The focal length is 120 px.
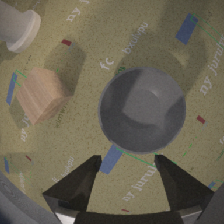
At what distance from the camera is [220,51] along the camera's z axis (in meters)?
0.122

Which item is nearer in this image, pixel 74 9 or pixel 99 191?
pixel 74 9

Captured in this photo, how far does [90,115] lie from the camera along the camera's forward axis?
6.67 inches

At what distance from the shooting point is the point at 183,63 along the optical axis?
0.454ft

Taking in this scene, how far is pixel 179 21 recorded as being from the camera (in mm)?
126

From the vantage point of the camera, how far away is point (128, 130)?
158 millimetres

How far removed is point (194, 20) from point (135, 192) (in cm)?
32.4

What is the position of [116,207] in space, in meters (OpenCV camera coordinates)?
(0.002, 0.208, 0.201)

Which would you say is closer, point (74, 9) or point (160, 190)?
point (74, 9)

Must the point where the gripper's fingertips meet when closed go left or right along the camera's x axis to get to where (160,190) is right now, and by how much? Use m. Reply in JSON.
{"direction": "right", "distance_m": 0.072}

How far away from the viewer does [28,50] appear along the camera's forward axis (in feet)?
0.544

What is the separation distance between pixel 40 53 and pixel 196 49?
0.837ft

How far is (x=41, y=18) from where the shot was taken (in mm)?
152

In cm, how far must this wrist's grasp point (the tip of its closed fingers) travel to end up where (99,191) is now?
13.0

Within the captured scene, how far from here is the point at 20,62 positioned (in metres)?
0.172

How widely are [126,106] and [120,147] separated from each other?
54 millimetres

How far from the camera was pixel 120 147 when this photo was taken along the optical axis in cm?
13.9

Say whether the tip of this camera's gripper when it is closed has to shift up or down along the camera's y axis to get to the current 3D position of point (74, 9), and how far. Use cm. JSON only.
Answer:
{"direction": "up", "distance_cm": 22.6}

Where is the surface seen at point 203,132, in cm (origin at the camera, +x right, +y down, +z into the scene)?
(14.9, 3.5, 15.1)

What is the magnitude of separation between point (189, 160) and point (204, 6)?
0.292 m

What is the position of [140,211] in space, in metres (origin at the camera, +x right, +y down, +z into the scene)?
(0.056, 0.226, 0.197)

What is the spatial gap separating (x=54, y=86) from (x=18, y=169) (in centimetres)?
27.8

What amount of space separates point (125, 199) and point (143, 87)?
0.214 meters
